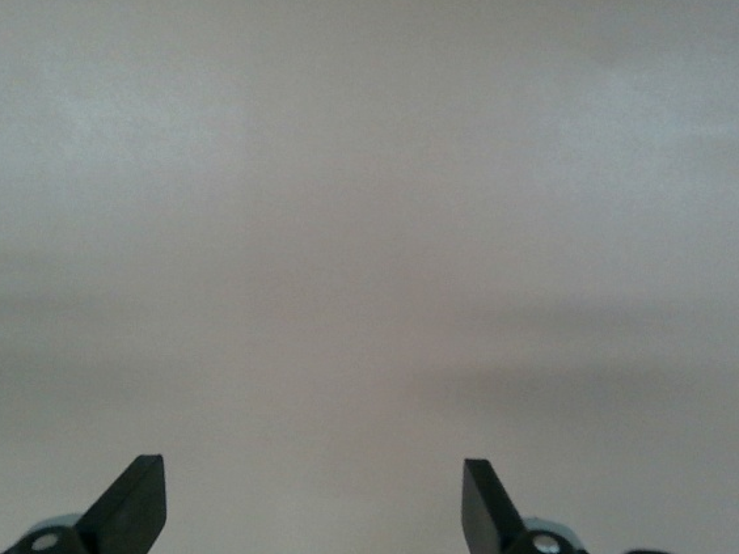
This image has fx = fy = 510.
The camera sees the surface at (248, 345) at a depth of 53.1 cm.
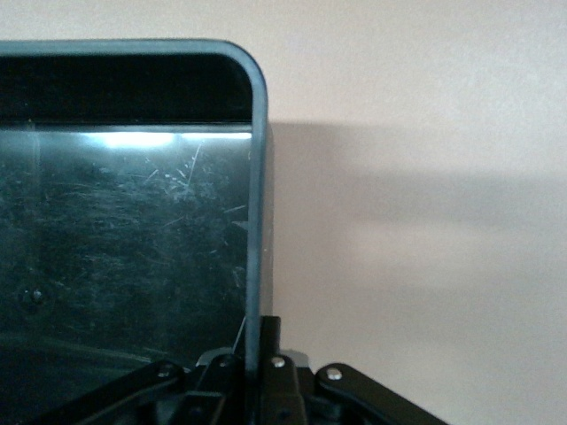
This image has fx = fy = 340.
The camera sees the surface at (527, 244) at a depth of 20.4 cm.
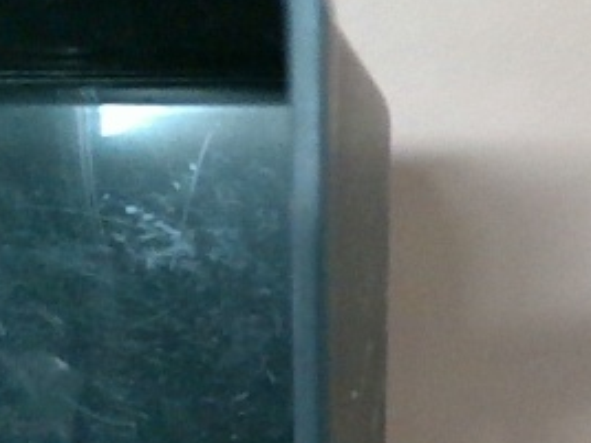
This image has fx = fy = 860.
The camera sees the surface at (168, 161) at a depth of 21.8 cm.
